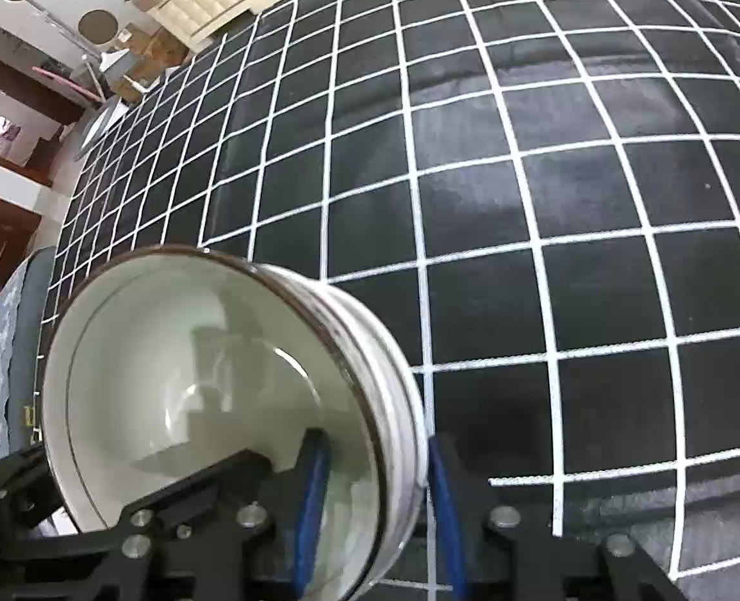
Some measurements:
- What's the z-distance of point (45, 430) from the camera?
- Around 9.3 cm.
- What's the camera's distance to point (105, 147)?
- Around 45.5 cm.
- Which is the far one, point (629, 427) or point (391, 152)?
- Point (391, 152).
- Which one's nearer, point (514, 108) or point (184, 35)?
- Point (514, 108).
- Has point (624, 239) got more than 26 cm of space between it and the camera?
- No.
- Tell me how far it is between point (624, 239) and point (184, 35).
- Around 183.2 cm.
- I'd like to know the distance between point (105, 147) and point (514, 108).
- Around 55.8 cm.
